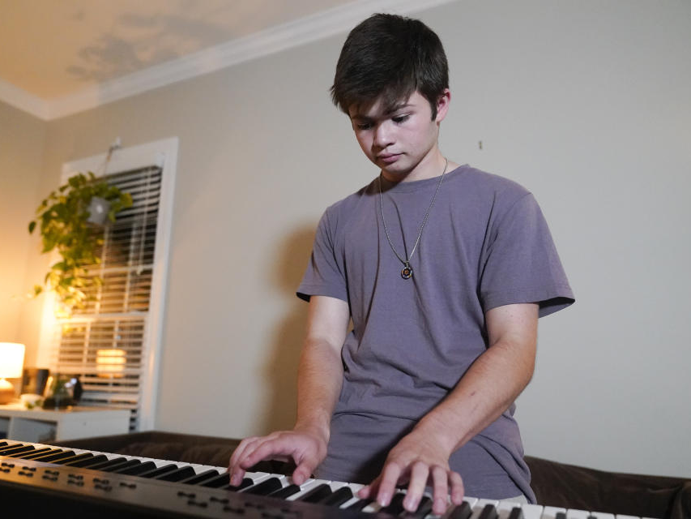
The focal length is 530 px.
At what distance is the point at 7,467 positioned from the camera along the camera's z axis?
0.72m

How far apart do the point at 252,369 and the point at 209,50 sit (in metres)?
1.95

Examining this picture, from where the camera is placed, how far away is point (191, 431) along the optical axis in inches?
112

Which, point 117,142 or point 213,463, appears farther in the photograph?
point 117,142

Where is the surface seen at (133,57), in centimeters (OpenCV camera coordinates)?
(-135, -129, 337)

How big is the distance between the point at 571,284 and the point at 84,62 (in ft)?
10.7

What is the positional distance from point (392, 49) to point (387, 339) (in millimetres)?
609

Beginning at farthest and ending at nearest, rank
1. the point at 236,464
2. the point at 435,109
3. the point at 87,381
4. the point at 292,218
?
1. the point at 87,381
2. the point at 292,218
3. the point at 435,109
4. the point at 236,464

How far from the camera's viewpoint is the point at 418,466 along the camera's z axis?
0.64 metres

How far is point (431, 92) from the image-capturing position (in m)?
1.14

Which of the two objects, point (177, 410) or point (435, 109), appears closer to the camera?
point (435, 109)

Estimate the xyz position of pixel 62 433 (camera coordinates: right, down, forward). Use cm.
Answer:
(-137, 84, 255)

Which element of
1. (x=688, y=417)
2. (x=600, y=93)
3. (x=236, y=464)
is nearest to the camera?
(x=236, y=464)

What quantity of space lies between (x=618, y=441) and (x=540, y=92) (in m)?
1.42

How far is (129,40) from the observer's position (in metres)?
3.20

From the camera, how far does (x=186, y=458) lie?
2.41m

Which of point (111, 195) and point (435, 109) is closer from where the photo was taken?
point (435, 109)

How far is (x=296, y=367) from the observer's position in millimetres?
2540

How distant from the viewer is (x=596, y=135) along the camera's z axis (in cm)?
214

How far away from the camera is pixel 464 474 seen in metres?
0.97

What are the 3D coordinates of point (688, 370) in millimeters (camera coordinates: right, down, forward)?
(1185, 383, 1853)

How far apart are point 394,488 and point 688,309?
1709mm

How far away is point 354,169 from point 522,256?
1.64 m
